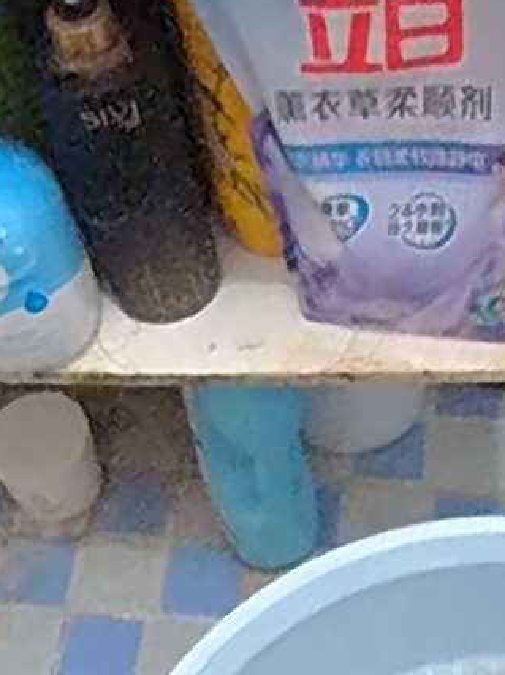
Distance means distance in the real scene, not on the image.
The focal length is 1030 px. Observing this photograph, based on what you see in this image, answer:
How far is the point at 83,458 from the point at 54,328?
37.7 centimetres

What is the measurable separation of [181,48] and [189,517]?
1.554 ft

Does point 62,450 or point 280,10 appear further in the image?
point 62,450

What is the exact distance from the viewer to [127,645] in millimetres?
848

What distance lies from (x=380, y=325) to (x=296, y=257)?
60 millimetres

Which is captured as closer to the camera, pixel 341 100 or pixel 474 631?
pixel 341 100

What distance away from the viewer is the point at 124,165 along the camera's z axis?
593 mm

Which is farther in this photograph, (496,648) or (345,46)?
(496,648)

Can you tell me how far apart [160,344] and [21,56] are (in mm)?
166

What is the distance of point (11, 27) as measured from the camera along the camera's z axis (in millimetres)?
562

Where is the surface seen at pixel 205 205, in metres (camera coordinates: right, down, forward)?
(-0.026, -0.074, 0.615)

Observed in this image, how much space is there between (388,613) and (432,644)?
0.104 ft

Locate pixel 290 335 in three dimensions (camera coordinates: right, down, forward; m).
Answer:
(0.022, -0.001, 0.604)

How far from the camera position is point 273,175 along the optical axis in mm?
569

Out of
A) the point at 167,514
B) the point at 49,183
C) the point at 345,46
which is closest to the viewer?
the point at 345,46

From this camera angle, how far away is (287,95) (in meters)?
0.511

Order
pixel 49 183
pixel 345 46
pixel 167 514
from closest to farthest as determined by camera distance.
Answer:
pixel 345 46 → pixel 49 183 → pixel 167 514

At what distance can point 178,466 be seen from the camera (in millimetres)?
946

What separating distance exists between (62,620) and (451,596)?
0.407 metres

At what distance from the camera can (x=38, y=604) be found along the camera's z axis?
88.2 centimetres

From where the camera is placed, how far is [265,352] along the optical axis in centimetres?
59.7

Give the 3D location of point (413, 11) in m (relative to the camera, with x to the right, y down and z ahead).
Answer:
(0.071, -0.140, 0.472)

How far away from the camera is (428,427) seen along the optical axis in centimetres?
96.8
